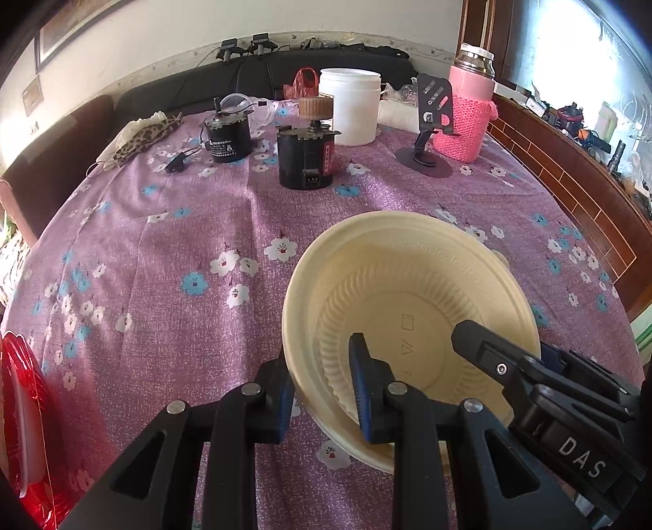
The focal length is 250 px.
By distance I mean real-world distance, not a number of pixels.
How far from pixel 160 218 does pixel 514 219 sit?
409mm

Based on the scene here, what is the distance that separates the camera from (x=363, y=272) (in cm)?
14.9

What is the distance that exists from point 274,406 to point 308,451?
6.5cm

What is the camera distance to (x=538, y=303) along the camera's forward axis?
0.167 metres

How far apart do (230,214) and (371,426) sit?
0.685 feet

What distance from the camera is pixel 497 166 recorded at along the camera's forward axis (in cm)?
31.4

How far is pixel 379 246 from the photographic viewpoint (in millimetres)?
145

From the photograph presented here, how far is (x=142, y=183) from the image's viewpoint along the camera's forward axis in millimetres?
272

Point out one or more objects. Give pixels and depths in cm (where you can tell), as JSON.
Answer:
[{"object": "brick-pattern ledge", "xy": [571, 184]}, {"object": "pink knit-covered flask", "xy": [467, 110], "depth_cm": 24.4}, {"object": "red plate", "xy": [20, 412]}, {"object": "black phone stand", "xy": [428, 122], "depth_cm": 25.2}, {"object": "cream ribbed plastic bowl", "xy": [412, 310], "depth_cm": 15.6}, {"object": "white tub", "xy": [349, 106], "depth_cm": 26.8}]

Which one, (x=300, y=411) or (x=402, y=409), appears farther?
(x=300, y=411)

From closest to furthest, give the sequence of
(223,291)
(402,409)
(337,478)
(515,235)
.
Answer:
(402,409) → (337,478) → (223,291) → (515,235)

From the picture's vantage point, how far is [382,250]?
0.147m

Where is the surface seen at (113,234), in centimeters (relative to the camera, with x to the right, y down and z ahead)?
(-24.1, -4.7, 20.9)

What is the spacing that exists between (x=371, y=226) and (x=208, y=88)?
4.548 ft

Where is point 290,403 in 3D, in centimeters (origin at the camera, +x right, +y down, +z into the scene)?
(-1.3, 4.8, 8.4)

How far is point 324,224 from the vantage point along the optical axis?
214mm

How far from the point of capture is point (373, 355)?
14.1cm

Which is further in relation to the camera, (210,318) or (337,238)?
(210,318)
